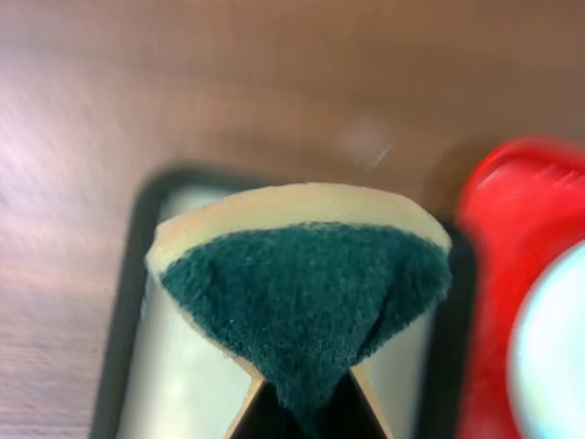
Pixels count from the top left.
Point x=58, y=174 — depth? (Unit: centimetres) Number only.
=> 25.0
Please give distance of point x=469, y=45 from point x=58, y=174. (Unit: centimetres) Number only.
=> 26.8
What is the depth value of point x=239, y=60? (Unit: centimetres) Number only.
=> 27.0
